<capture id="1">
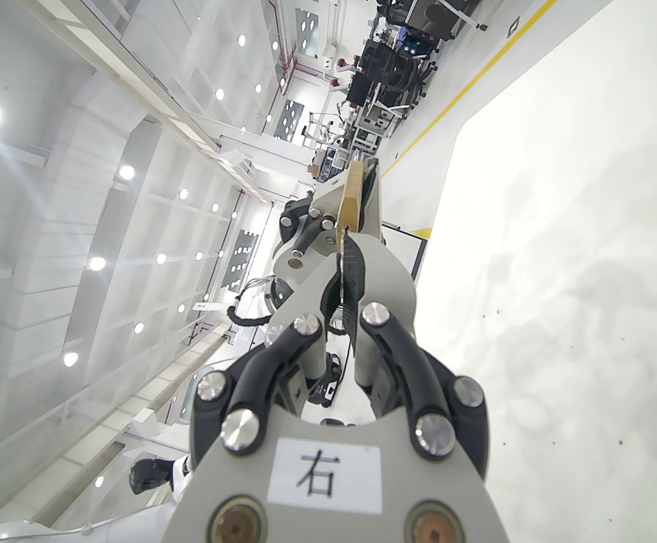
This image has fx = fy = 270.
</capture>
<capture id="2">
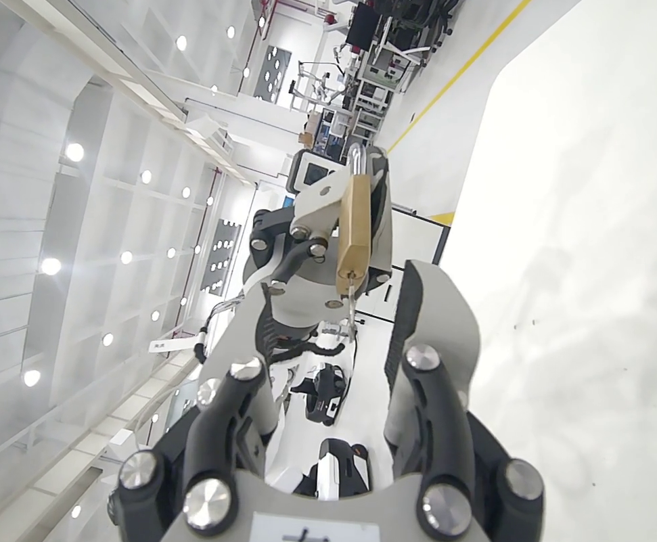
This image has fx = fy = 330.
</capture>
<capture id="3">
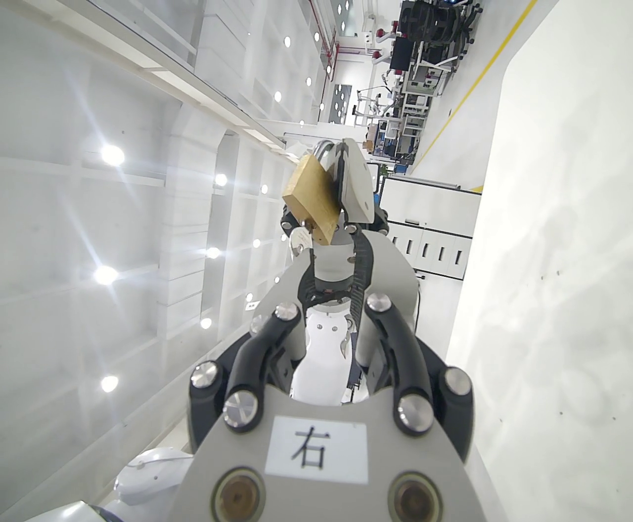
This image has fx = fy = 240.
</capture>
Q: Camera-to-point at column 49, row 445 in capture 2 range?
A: Looks like 3.73 metres.
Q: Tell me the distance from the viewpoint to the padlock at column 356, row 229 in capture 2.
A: It's about 0.13 metres away.
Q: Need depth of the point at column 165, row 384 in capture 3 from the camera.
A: 4.36 metres from the camera.
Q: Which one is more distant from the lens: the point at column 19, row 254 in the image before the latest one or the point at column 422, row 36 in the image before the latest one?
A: The point at column 422, row 36 in the image before the latest one is further away.
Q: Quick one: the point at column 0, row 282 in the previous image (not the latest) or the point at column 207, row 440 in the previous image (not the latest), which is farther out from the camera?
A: The point at column 0, row 282 in the previous image (not the latest), I'd say.
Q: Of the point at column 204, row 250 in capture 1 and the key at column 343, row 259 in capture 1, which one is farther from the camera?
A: That's the point at column 204, row 250 in capture 1.
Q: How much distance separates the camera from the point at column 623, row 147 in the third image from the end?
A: It's about 0.19 metres away.
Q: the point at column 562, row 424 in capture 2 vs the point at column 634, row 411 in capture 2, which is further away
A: Looks like the point at column 562, row 424 in capture 2.
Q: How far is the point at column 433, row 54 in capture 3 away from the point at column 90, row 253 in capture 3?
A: About 6.86 metres, straight-line.
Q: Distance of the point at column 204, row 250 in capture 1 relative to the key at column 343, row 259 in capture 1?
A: It's about 6.40 metres.
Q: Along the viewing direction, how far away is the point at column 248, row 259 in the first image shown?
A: Looks like 6.33 metres.
